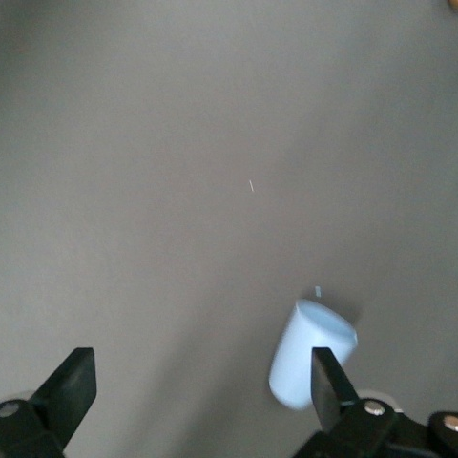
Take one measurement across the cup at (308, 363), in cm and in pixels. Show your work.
Physical size: about 13.4 cm
Edge pixels: (290, 408), (331, 310)
Apparent size = sqrt((331 - 290)^2 + (408 - 310)^2) = 106 px
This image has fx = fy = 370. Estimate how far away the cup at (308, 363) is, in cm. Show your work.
Depth = focal length * physical size / apparent size = 370 * 13.4 / 106 = 46.8 cm
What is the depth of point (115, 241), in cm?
44.7
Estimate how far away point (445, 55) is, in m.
0.435
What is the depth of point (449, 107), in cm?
44.5
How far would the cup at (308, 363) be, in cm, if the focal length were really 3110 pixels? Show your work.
Depth = focal length * physical size / apparent size = 3110 * 13.4 / 106 = 393.2 cm
